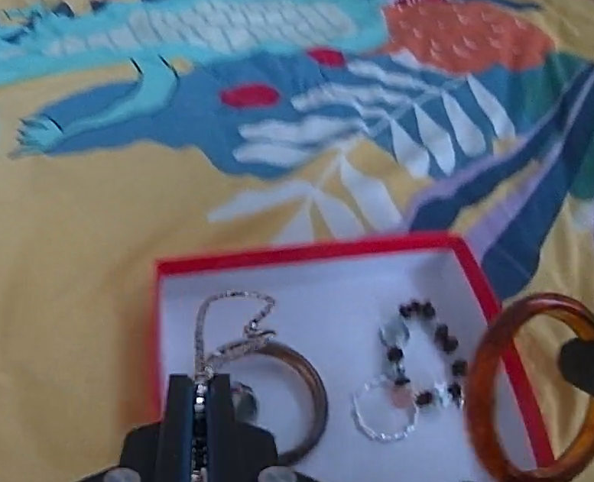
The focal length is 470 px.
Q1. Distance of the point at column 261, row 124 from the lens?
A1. Maybe 17.4 inches.

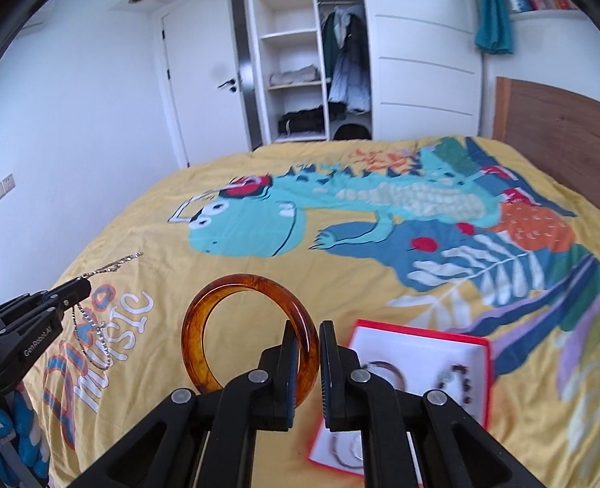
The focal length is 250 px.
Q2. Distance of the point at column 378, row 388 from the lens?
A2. Maybe 2.6 inches.

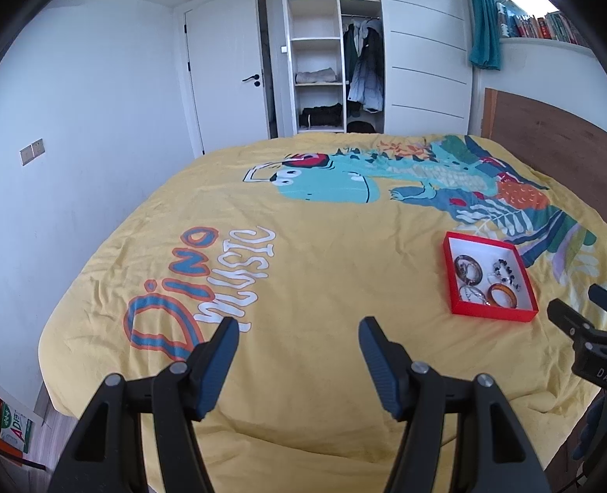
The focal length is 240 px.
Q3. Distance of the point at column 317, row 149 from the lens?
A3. Maybe 42.0 inches.

